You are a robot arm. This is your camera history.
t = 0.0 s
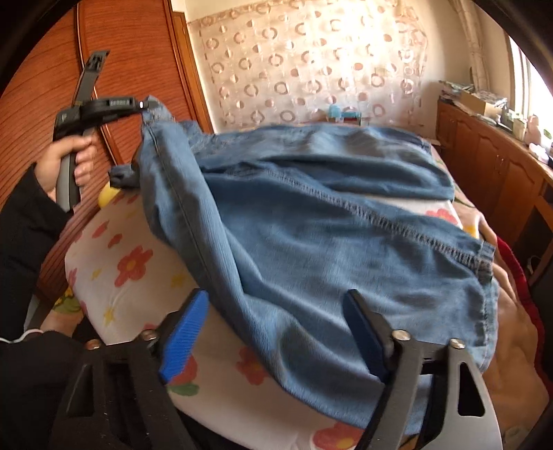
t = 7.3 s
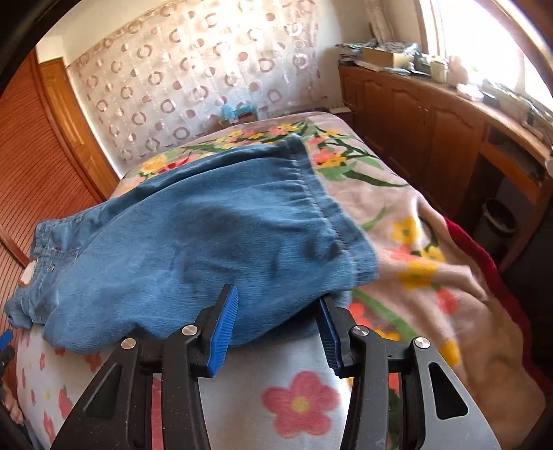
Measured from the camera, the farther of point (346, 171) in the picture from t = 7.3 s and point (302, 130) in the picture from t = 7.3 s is point (302, 130) in the picture from t = 7.3 s.
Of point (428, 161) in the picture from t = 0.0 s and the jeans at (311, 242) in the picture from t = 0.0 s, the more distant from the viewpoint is point (428, 161) in the picture from t = 0.0 s.
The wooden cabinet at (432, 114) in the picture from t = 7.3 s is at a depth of 752 mm.
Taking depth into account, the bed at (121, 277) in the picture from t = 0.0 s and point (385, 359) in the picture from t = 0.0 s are 266 mm apart.
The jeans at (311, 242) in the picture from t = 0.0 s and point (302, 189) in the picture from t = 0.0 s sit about 63 mm from each other.
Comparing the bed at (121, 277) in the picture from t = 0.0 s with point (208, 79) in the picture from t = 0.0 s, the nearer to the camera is the bed at (121, 277) in the picture from t = 0.0 s.
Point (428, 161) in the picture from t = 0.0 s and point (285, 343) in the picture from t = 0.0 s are 289 mm apart.
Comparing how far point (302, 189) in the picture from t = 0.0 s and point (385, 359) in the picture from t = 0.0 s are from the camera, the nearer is point (385, 359) in the picture from t = 0.0 s.
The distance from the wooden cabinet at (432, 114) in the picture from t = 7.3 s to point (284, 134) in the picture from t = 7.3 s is 777 mm.
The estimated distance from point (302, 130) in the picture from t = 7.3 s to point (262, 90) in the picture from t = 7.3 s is 908 mm.
